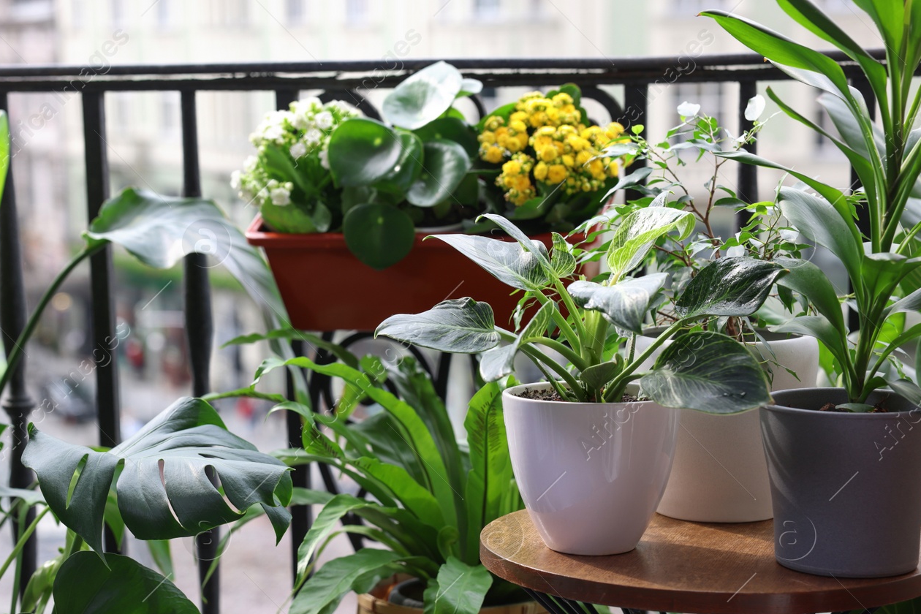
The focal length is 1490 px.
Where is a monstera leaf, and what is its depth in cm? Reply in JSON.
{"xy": [160, 477], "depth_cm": 125.5}
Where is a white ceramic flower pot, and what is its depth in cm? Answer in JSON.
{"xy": [733, 446], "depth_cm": 134.9}
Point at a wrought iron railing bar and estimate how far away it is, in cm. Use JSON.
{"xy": [199, 376], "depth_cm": 180.9}
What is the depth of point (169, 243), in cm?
162.4
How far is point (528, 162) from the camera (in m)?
1.553
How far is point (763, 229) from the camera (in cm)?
137.4
